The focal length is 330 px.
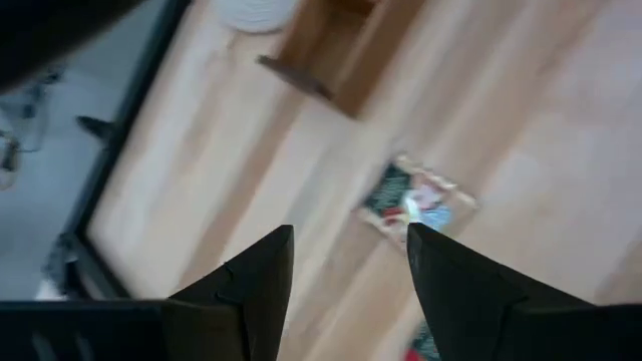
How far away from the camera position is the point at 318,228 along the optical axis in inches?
11.56

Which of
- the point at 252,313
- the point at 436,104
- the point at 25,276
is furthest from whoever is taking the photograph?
the point at 25,276

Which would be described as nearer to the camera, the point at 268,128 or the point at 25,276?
the point at 268,128

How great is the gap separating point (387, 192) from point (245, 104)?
18.3 centimetres

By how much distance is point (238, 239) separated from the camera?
33.4 centimetres

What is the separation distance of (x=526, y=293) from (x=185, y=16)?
46.4 centimetres

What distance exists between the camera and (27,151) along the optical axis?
2.562 m

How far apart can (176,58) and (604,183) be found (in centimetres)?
44.5

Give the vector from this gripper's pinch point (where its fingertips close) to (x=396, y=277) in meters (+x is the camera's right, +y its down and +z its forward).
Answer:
(0.048, 0.055, 0.148)

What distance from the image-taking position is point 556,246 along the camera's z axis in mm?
212

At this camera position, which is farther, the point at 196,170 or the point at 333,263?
the point at 196,170

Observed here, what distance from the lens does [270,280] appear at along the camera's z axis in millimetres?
76

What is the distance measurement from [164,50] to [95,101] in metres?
2.284

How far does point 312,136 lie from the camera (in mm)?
306

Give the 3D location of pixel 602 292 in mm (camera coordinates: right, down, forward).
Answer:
(173, 67, 199)

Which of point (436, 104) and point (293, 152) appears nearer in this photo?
point (436, 104)

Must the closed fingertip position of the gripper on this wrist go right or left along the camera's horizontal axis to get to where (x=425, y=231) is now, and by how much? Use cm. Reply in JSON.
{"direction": "right", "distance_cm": 2.1}

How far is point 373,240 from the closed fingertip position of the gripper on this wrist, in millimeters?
165

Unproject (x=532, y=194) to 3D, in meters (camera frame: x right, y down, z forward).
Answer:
(0.143, 0.007, 0.221)

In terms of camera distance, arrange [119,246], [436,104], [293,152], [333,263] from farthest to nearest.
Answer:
[119,246] > [293,152] > [333,263] > [436,104]

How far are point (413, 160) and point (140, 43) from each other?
378mm

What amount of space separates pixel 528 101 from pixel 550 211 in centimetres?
7.8

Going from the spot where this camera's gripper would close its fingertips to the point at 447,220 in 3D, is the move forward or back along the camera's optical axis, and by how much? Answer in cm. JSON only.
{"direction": "forward", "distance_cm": 13.1}

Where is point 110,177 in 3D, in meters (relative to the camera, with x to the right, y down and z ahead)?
(-0.291, -0.008, 0.442)

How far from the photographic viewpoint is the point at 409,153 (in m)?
0.262

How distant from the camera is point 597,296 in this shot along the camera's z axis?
7.88 inches

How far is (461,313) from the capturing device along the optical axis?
72mm
